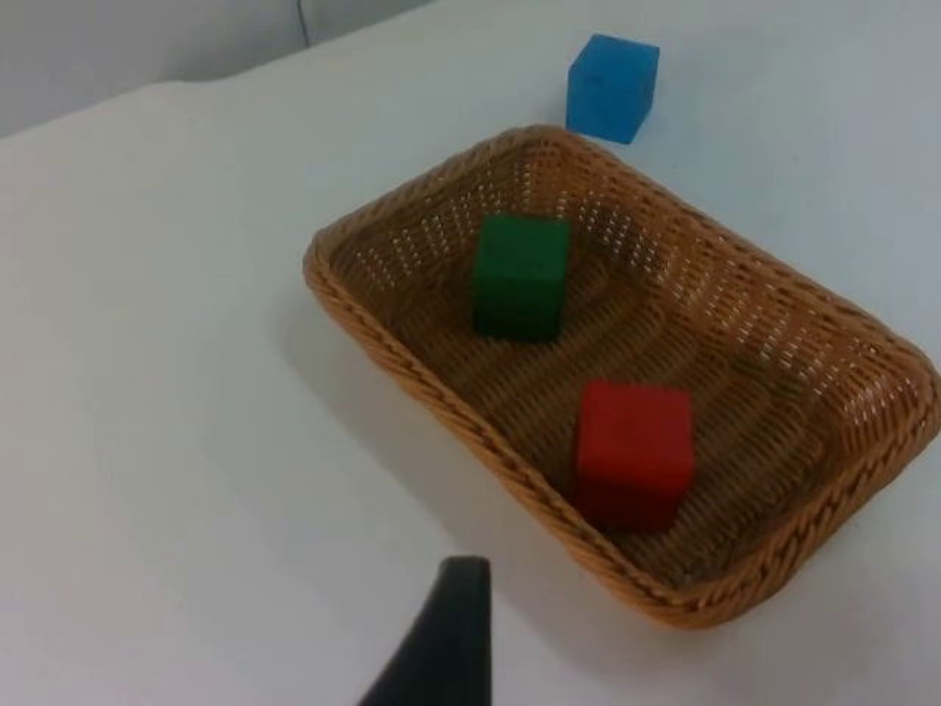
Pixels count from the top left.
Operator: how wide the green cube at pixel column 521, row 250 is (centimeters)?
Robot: 4.7 cm
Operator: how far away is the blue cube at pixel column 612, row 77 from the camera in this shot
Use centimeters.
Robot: 61.3 cm
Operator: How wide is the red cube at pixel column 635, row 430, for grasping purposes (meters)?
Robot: 0.051 m
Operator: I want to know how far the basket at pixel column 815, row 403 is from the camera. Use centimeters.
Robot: 46.8 cm
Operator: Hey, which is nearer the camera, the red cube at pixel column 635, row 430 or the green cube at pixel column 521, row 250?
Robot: the red cube
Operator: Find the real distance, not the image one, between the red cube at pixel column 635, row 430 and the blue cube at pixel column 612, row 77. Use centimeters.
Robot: 30.5 cm
